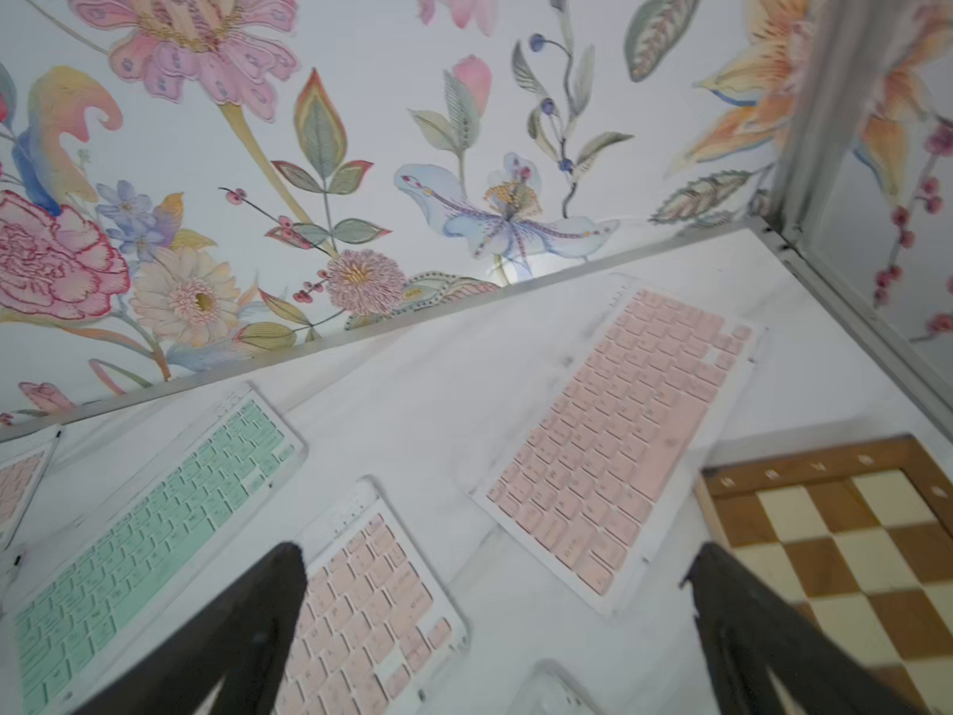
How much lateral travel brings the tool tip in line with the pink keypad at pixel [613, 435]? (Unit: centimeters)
Measured sideways from the fingers, the position of the pink keypad at pixel [613, 435] is 8.9 centimeters right.
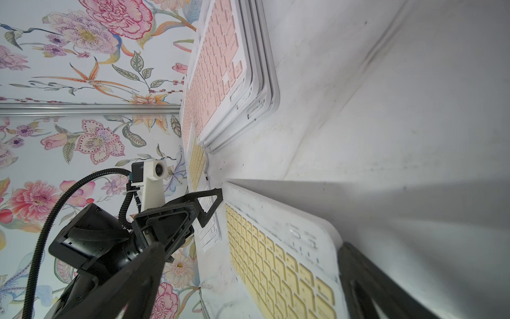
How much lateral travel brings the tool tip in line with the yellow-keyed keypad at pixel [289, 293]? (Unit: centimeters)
Measured sideways from the fingers, the position of the yellow-keyed keypad at pixel [289, 293] is 3.0 centimeters right.
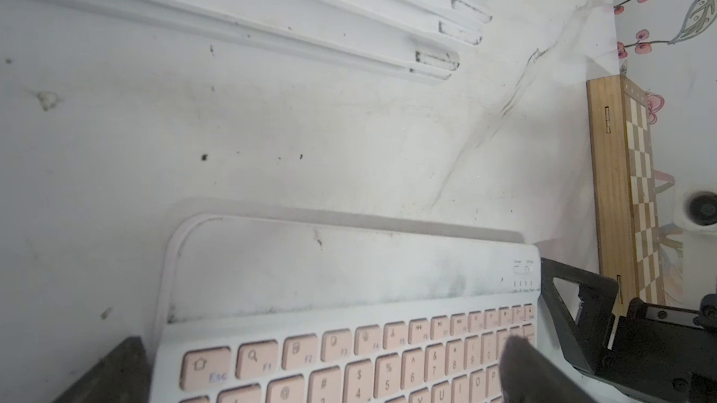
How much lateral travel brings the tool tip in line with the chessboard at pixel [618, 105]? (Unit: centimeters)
Measured sideways from the fingers, the position of the chessboard at pixel [618, 105] is 29.2 centimeters right.
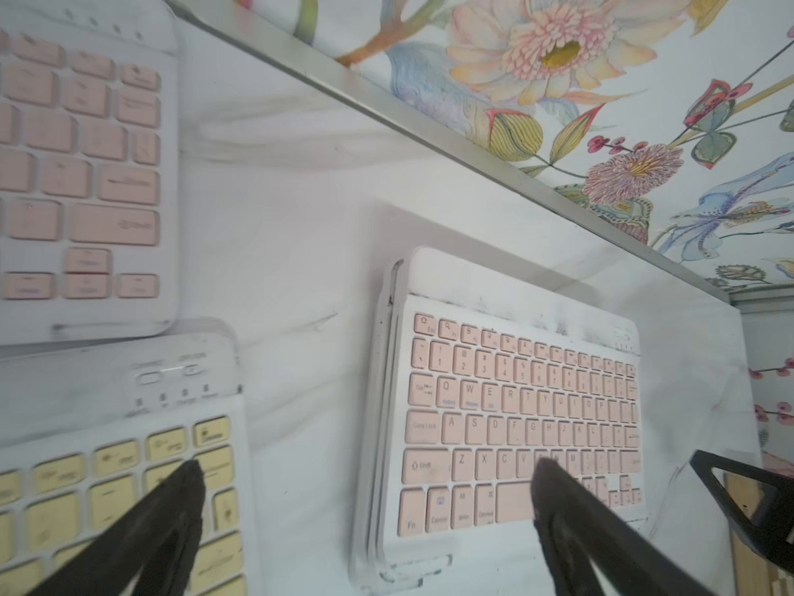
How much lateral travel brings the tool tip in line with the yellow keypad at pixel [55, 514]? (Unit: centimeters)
Measured sideways from the fingers, the position of the yellow keypad at pixel [55, 514] is 11.1 centimeters left.
